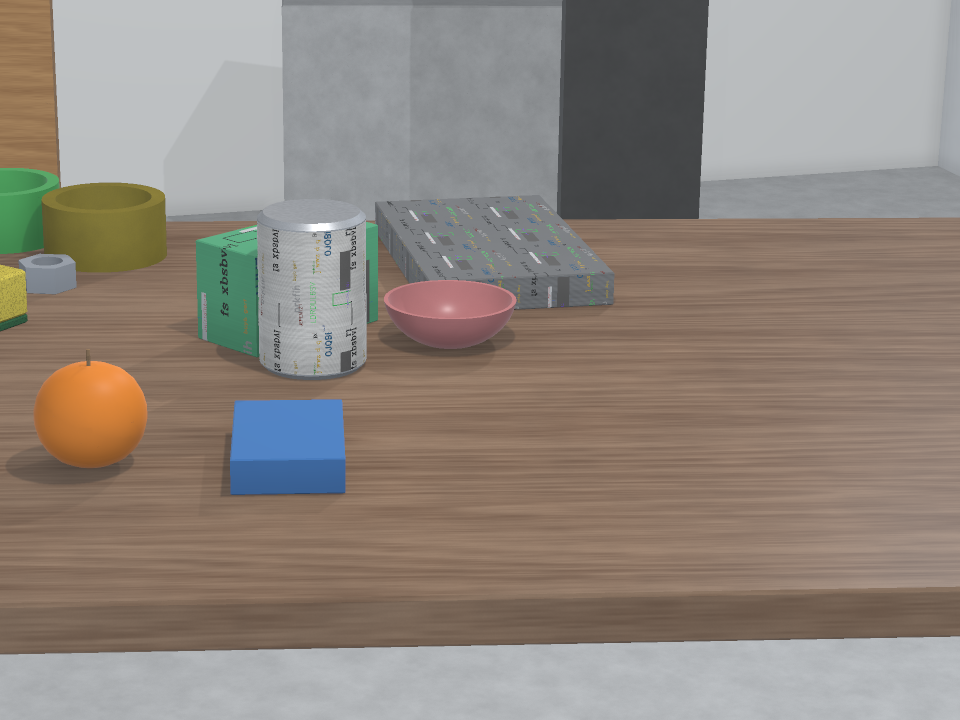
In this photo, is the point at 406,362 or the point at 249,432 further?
the point at 406,362

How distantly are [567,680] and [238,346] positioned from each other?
161.2cm

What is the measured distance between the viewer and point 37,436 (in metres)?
1.430

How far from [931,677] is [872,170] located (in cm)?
296.6

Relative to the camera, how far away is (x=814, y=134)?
19.169 ft

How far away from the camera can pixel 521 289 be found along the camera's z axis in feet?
5.555

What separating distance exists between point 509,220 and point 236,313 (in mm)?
331

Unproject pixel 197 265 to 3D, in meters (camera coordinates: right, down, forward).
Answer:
(-0.200, -0.067, 1.603)

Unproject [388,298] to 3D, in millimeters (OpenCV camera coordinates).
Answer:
(-66, -44, 1620)

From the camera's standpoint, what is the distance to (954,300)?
1737 mm

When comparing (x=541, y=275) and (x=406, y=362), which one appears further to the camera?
(x=541, y=275)

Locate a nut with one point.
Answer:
[49, 273]

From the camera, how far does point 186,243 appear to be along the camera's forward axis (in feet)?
6.094

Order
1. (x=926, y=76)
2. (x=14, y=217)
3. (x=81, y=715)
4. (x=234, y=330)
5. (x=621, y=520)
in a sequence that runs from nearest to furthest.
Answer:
(x=621, y=520) < (x=234, y=330) < (x=14, y=217) < (x=81, y=715) < (x=926, y=76)

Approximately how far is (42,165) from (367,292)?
9.361 ft

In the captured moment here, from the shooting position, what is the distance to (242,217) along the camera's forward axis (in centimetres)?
538.8

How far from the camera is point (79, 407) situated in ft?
4.412

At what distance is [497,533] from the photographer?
129.3cm
